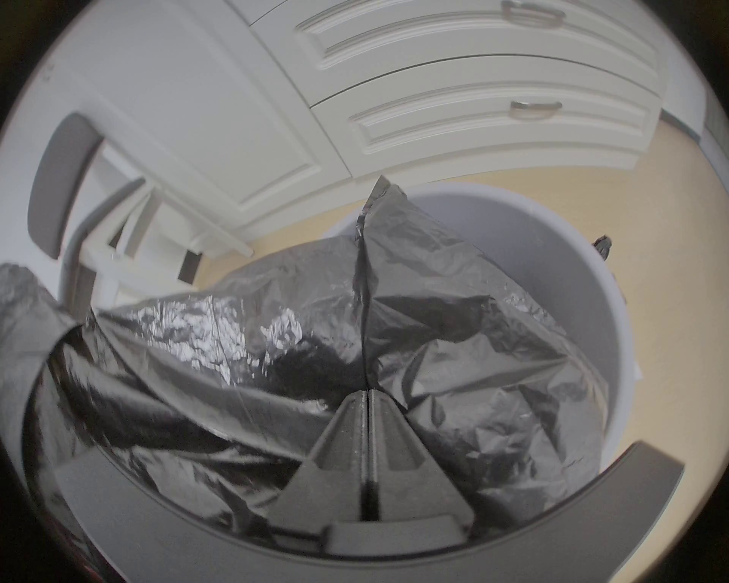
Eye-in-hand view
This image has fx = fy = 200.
Question: how about point column 292, row 186, is it farther than 200 millimeters from the camera
Return a boolean.
Answer: true

Question: how about point column 355, row 156, is it farther than 900 millimeters from the camera
Return a boolean.
Answer: false

Question: how about point column 415, row 167, is it farther than 700 millimeters from the camera
Return a boolean.
Answer: false

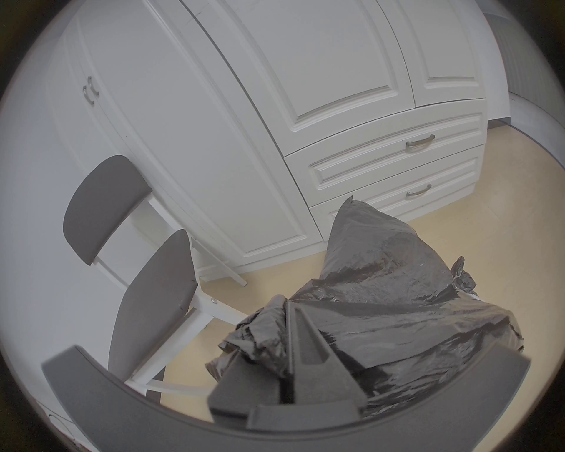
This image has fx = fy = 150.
Question: how about point column 417, row 215, is it farther than 800 millimeters from the camera
Return a boolean.
Answer: false

Question: how about point column 240, row 256, is it farther than 1000 millimeters from the camera
Return a boolean.
Answer: false

Question: how about point column 246, row 269, is it farther than 300 millimeters from the camera
Return a boolean.
Answer: true

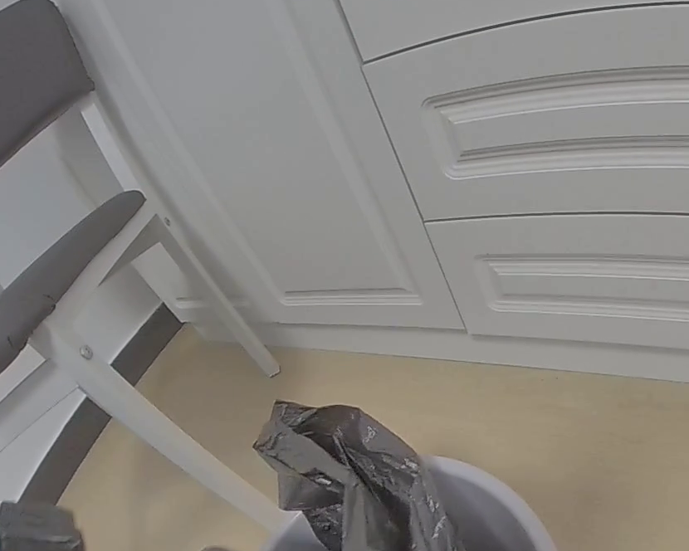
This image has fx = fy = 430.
Question: how about point column 361, row 290, is it farther than 900 millimeters from the camera
Return a boolean.
Answer: false

Question: how about point column 453, row 266, is it farther than 300 millimeters from the camera
Return a boolean.
Answer: true

Question: how about point column 319, row 182, is it farther than 900 millimeters from the camera
Return a boolean.
Answer: false

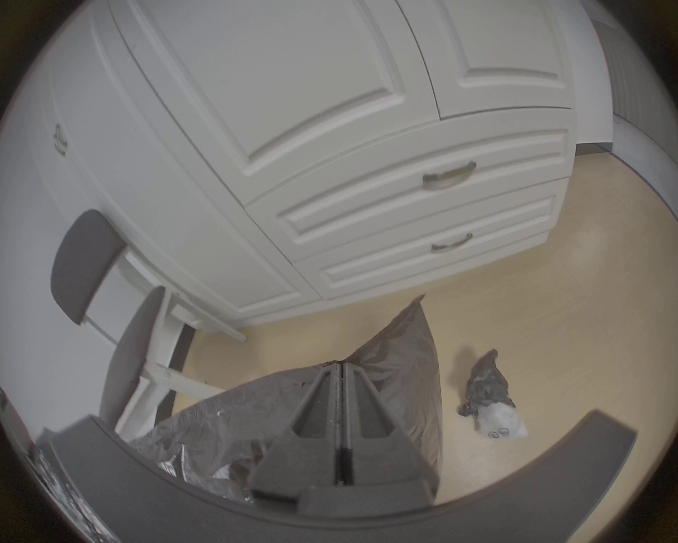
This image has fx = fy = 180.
Question: how about point column 496, row 354, is it farther than 180 millimeters from the camera
Return a boolean.
Answer: true

Question: how about point column 460, row 418, is it farther than 100 millimeters from the camera
Return a boolean.
Answer: true

Question: how about point column 273, row 226, is it farther than 540 millimeters from the camera
Return a boolean.
Answer: false

